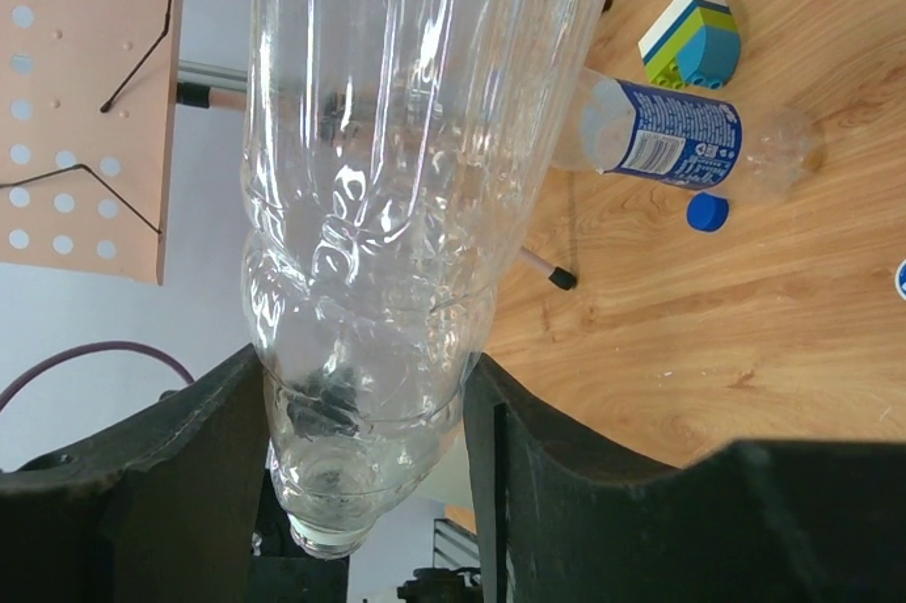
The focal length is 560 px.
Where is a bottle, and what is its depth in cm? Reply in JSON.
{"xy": [700, 143], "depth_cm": 32.5}
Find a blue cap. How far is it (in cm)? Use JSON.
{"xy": [708, 209], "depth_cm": 42.2}
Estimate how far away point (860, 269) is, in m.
0.321
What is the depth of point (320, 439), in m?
0.129
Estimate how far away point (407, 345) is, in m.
0.120
